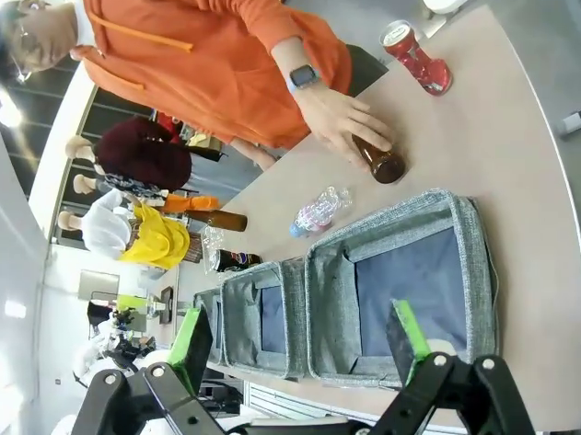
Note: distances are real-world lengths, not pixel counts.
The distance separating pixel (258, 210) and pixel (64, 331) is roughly 18.3 ft.
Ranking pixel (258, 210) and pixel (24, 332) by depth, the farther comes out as pixel (24, 332).
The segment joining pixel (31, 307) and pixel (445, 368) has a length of 19.0 ft.
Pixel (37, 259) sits 13.9 ft from the camera.
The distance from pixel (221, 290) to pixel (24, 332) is 15.9 ft.
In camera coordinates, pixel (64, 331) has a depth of 14.9 ft.
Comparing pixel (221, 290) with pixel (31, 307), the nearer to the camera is pixel (221, 290).
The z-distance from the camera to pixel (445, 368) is 0.3 ft.
